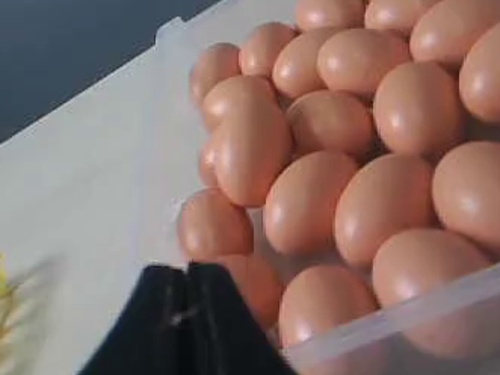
How wide does the brown egg @ (420, 106) measure? The physical width of the brown egg @ (420, 106) comes out to 1.6 inches.
Checking: how far is the brown egg @ (420, 106) from my camera right now? The estimated depth of the brown egg @ (420, 106) from the camera is 13.7 inches.
